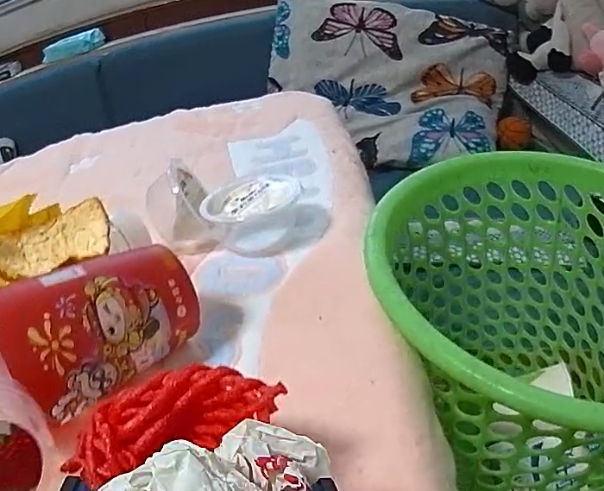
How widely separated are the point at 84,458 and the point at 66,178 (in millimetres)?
478

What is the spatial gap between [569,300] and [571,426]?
26.9cm

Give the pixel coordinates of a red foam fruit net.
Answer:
(185, 417)

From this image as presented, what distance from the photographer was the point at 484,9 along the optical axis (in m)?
1.29

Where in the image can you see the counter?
(306,349)

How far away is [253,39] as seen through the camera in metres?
1.31

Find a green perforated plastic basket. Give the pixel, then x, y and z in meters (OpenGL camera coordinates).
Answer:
(565, 349), at (0.254, -0.084, -0.455)

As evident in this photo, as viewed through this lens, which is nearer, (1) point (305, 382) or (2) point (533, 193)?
(1) point (305, 382)

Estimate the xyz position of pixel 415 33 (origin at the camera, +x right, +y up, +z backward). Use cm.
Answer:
(29.4, 53.0, -122.6)

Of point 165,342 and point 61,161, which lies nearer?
point 165,342

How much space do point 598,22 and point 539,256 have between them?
0.97 m

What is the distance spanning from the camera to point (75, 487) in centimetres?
9.8

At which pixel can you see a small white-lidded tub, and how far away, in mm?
(248, 199), 360 mm

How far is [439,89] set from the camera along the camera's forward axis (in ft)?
4.00

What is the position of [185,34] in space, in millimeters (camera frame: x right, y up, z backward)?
(-279, 570, -1317)

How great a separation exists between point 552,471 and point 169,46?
4.410ft

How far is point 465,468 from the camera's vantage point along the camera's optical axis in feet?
0.96

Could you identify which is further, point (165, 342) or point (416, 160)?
point (416, 160)

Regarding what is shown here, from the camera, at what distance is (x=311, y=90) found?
1258 mm

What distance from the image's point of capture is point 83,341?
0.21 metres

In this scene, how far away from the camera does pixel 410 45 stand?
1.22 m
